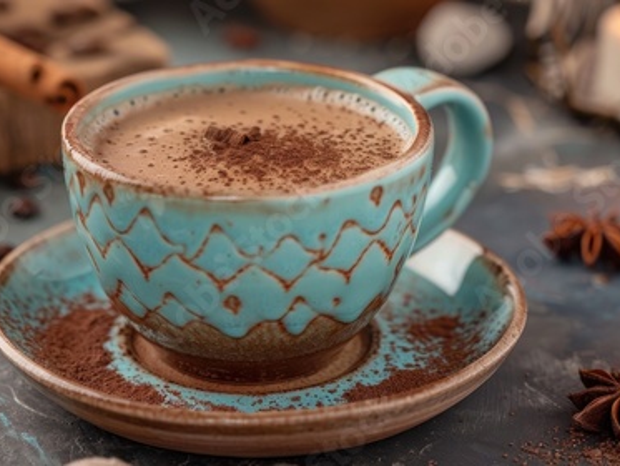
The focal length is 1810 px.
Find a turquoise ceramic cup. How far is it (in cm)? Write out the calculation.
Location: (270, 240)
Opposite edges: (97, 270), (486, 167)
Size in the image = sqrt((486 - 97)^2 + (270 - 167)^2) = 402 px
Physical size ≈ 10.3 cm
Depth = focal length * physical size / size in the image = 1810 * 10.3 / 402 = 46.4 cm
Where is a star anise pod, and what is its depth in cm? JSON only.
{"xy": [597, 240], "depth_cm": 57.7}
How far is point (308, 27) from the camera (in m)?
0.773
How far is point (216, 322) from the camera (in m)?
0.466
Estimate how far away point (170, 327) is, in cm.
47.3
